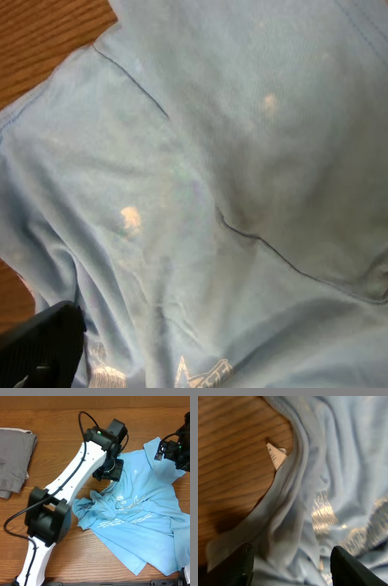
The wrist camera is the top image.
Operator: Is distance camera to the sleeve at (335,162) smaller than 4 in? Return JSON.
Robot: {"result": false}
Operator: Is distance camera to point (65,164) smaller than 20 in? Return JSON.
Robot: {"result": true}
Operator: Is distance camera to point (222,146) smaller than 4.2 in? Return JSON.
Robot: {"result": false}
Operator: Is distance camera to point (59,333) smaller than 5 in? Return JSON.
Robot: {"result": true}
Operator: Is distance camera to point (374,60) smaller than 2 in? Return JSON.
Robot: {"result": false}
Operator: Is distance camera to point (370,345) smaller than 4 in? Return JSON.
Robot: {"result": false}
